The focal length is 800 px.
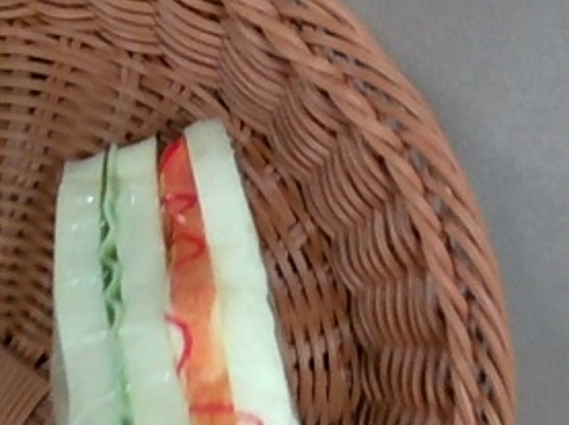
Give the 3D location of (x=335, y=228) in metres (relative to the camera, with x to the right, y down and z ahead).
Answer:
(0.014, 0.005, 0.224)

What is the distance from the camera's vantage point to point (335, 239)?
0.23 m

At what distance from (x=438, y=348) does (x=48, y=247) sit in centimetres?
11.6

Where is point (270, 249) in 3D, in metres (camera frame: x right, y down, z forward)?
(-0.004, 0.011, 0.231)

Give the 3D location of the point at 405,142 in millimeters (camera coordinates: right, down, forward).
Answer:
(29, -16, 192)

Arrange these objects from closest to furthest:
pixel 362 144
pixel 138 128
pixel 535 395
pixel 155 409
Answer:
pixel 155 409 → pixel 362 144 → pixel 138 128 → pixel 535 395

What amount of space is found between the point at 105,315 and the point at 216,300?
0.084ft

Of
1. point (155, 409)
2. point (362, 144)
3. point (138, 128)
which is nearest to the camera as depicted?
point (155, 409)

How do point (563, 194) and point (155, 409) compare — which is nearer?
point (155, 409)

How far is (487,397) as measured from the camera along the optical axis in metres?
0.20

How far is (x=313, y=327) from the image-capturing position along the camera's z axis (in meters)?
0.23

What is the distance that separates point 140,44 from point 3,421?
12.2 cm

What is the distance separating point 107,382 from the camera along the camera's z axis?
0.17 meters

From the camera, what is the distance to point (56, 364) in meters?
0.18

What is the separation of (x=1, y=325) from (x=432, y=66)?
0.15 meters

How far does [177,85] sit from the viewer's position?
0.735ft

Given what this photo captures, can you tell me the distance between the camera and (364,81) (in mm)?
191

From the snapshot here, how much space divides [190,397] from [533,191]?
0.13 m

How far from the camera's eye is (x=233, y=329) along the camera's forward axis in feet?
0.55

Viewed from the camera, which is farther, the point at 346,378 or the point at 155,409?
the point at 346,378

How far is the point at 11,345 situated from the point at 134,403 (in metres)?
0.09

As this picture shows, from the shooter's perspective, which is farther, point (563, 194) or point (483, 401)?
point (563, 194)

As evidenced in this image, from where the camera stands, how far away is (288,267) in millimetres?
231
